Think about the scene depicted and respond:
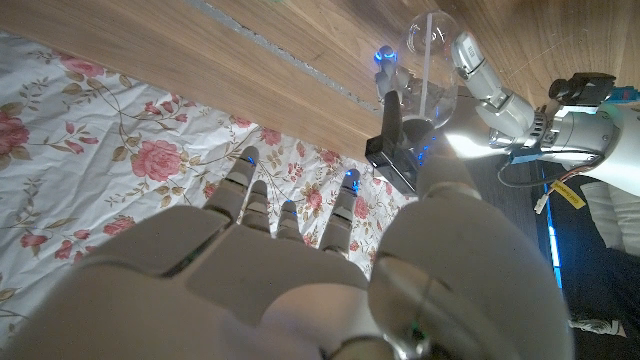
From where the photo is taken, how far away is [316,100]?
18.85 inches

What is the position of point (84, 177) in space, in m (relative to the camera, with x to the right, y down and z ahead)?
(-0.410, -0.017, 0.383)

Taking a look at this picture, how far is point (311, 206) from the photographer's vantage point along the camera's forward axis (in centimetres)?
65.5

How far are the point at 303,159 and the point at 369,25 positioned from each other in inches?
16.21

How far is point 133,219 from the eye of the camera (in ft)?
1.372

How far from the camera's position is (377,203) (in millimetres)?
887

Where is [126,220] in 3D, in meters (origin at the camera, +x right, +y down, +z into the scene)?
(-0.362, 0.055, 0.411)

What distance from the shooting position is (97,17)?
0.309 meters

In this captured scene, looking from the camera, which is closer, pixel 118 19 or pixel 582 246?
pixel 118 19

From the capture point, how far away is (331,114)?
1.753 ft

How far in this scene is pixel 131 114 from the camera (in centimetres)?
43.6

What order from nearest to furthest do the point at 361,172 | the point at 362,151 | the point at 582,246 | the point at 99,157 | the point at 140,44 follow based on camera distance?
the point at 140,44, the point at 99,157, the point at 362,151, the point at 361,172, the point at 582,246

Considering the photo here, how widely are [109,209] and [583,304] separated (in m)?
2.272

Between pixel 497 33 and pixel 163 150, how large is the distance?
23.59 inches

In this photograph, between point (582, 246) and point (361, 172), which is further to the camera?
point (582, 246)

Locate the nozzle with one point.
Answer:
(394, 140)

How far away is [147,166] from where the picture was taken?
0.438 m

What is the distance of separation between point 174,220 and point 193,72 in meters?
0.444
